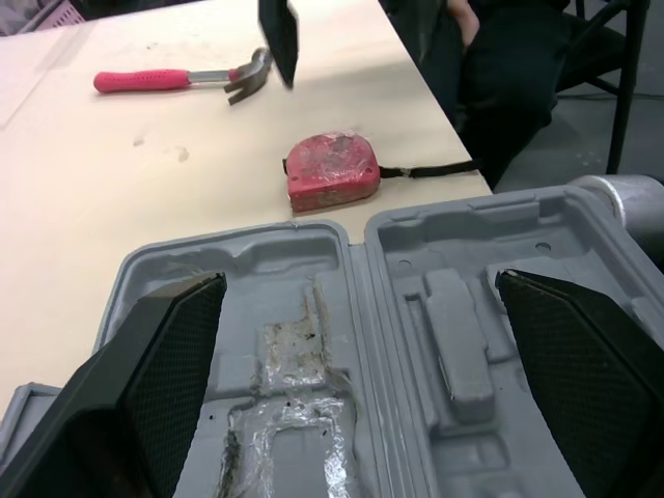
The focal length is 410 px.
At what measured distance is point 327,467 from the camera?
0.152 meters

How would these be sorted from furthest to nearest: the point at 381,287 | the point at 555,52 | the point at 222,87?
the point at 555,52
the point at 222,87
the point at 381,287

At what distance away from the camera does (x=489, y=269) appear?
0.196 metres

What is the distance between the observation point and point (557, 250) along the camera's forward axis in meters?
0.201

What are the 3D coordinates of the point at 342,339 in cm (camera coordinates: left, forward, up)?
(-0.5, 18.0, -4.0)

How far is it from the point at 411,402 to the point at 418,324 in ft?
0.129

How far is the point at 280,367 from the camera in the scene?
181mm

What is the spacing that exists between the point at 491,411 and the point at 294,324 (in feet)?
0.307

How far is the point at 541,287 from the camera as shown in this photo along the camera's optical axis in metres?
0.083

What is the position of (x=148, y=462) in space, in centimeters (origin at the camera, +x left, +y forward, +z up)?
(2.8, 6.2, -3.3)

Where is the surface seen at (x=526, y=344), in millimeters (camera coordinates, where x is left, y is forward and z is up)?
(-44, 90, -21)

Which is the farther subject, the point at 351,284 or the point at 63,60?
the point at 63,60

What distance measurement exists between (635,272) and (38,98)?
57.2cm

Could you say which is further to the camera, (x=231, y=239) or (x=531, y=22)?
(x=531, y=22)

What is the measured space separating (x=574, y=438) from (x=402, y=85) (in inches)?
13.26

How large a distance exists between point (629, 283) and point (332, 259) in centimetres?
13.9

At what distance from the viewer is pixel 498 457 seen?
0.145 m

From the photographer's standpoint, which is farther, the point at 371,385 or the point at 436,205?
the point at 436,205

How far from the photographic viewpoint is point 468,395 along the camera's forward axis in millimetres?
152

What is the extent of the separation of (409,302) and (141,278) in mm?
142

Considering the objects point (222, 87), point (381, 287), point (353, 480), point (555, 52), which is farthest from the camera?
point (555, 52)

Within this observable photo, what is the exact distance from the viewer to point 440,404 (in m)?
0.157

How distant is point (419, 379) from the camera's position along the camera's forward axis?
0.533 ft
